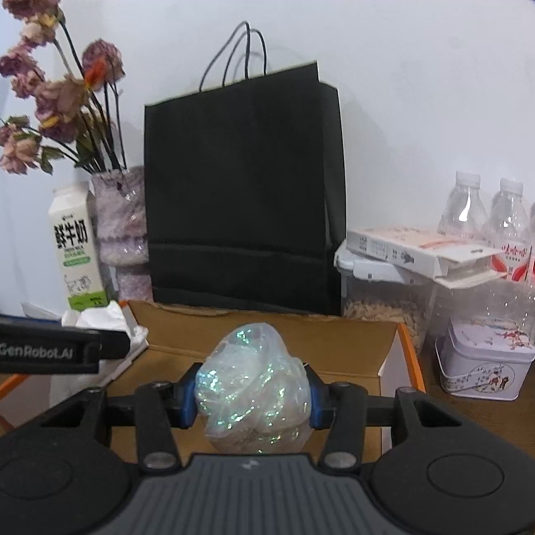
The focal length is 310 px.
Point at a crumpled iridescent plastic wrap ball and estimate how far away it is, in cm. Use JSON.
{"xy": [255, 388], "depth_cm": 10.3}
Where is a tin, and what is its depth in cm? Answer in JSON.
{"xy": [486, 359], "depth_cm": 23.2}
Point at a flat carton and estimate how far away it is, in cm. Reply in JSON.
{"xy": [416, 252], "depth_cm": 23.7}
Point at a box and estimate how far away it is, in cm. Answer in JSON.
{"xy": [333, 334], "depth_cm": 30.1}
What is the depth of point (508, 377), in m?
0.226
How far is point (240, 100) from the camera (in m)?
0.282
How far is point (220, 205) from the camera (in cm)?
34.0
